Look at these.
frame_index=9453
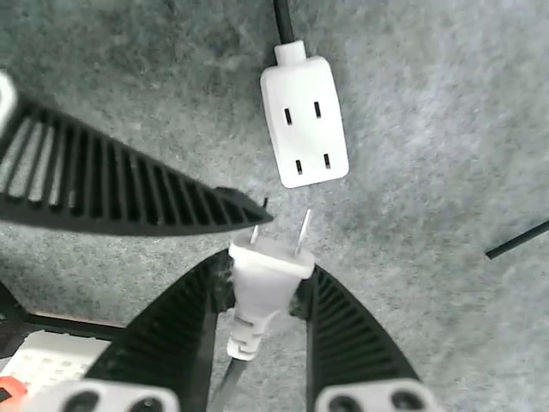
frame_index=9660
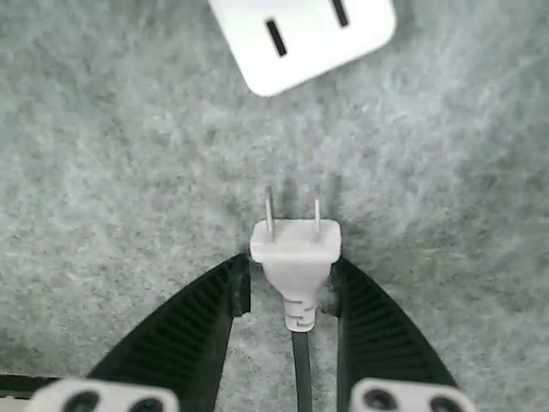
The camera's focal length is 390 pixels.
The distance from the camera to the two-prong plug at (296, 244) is 4.1 in.
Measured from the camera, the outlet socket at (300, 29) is 2.7 in away.
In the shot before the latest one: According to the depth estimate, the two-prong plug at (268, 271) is 4.6 in from the camera.
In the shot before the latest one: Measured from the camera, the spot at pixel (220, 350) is 9.3 in away.
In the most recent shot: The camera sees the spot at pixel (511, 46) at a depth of 3.4 in.
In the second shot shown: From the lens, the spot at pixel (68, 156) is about 4.2 in away.
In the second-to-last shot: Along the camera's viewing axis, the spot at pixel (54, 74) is 6.6 in out.
